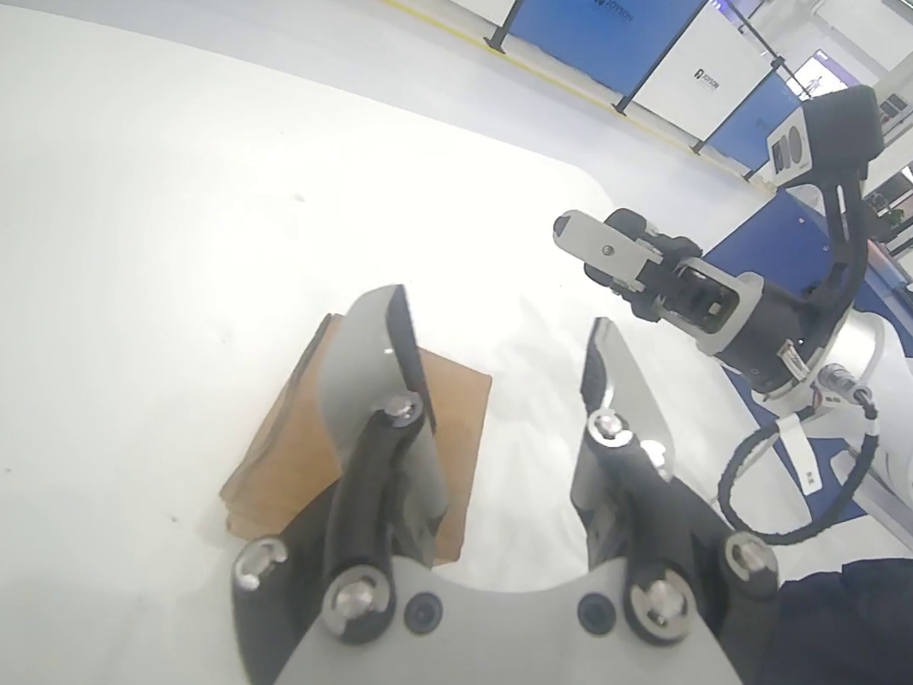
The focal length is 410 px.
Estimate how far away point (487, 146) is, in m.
0.539
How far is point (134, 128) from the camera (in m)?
0.268
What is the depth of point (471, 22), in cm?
279.3
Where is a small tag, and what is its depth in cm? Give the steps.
Pixel: (792, 435)
Edge pixels: (785, 417), (816, 492)
Size in the image = √((816 − 785)² + (492 − 417)²) = 81 px
True size ≈ 3.6 cm
Depth = focal length × true size ÷ size in the image = 410 × 3.6 ÷ 81 = 18.2 cm
